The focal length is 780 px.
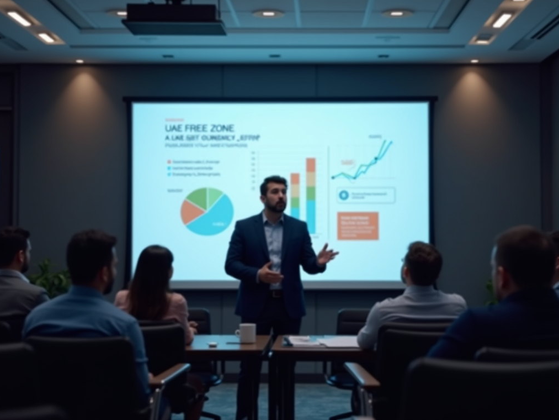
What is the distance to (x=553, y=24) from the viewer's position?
22.1 ft

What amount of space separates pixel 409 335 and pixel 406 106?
513cm

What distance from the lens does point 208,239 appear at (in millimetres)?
7954

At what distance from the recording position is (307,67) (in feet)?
26.8

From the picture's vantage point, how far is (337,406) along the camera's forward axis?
6.63m

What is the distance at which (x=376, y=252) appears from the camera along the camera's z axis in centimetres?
791

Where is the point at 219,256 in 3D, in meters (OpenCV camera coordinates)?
(-0.61, 0.47, 7.93)

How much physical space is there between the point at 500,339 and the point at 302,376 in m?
5.88

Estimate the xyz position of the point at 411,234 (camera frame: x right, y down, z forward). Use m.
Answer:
(1.35, 0.25, 7.93)

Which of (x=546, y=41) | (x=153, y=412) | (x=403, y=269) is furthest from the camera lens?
(x=546, y=41)

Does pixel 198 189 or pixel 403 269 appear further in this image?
pixel 198 189

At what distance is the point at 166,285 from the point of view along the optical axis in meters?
3.94

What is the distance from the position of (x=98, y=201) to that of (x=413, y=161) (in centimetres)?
330

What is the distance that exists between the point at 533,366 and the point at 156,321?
7.33ft

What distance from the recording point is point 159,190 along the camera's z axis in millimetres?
8017

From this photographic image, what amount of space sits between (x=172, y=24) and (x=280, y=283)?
6.17 feet

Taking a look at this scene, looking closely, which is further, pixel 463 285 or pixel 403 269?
pixel 463 285

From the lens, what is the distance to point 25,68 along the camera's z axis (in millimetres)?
8198

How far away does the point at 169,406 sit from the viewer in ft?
11.7

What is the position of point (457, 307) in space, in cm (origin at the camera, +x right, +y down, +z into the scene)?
(83, 45, 361)

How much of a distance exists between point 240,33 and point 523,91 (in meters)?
3.08

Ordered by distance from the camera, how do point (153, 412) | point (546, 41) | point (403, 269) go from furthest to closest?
point (546, 41) → point (403, 269) → point (153, 412)

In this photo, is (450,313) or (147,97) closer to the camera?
(450,313)
